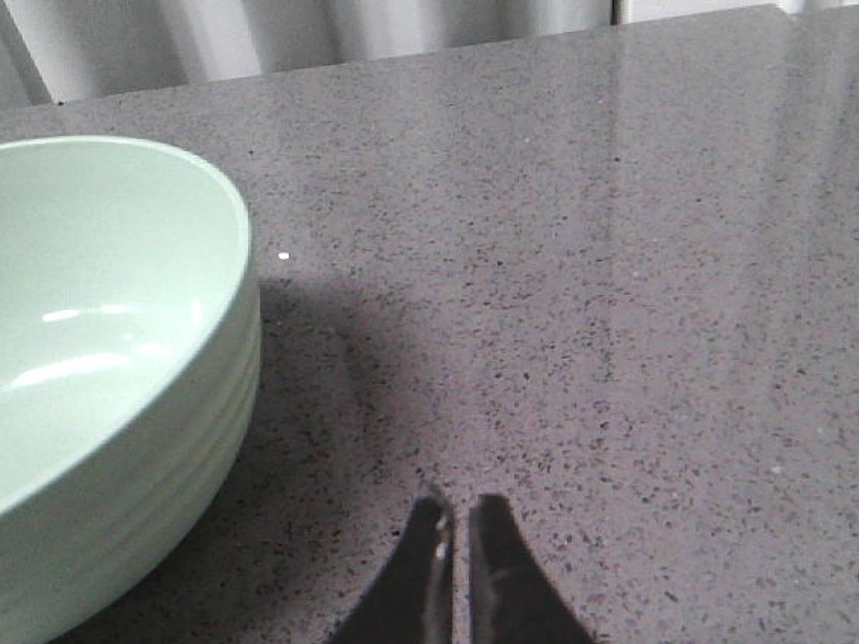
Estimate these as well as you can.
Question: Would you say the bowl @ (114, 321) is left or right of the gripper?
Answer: That's left.

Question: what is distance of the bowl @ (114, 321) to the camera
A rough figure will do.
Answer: The bowl @ (114, 321) sits about 0.30 meters away.

